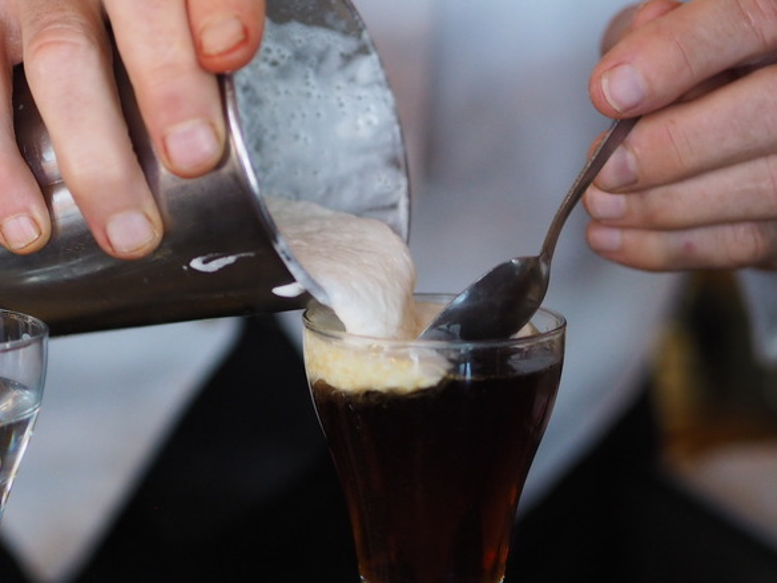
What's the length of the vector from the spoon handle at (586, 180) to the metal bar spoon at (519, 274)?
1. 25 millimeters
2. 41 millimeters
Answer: 2
